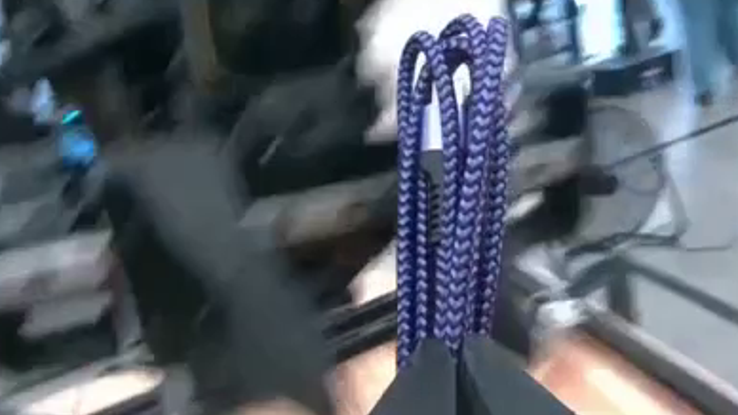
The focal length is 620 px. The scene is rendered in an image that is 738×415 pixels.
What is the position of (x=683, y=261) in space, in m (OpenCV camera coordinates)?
(1.197, 0.206, 2.278)

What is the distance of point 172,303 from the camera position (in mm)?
151

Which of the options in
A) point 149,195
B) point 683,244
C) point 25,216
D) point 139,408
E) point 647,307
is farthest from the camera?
point 683,244

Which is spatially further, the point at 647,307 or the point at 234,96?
the point at 647,307

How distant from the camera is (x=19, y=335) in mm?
162

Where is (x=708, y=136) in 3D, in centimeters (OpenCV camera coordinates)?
(187.5, -39.2, 335.5)

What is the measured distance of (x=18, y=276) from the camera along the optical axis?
15.3 cm

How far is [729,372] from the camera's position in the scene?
5.544 ft

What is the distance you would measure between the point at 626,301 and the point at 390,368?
0.272 meters

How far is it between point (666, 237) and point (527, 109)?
2568mm

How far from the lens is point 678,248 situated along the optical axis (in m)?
2.377

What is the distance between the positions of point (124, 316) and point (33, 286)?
0.025m

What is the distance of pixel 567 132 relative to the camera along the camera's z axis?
19.8cm

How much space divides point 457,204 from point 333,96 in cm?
8.0

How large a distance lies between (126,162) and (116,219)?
14mm

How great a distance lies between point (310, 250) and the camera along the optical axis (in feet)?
0.601

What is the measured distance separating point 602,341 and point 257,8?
1.740 feet

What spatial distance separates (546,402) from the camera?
76mm

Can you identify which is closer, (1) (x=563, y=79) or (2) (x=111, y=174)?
(2) (x=111, y=174)

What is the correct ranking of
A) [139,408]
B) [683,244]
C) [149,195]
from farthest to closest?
[683,244]
[139,408]
[149,195]

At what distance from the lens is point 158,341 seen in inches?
6.06

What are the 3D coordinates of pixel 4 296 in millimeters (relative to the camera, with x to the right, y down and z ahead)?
(-90, 22, 154)
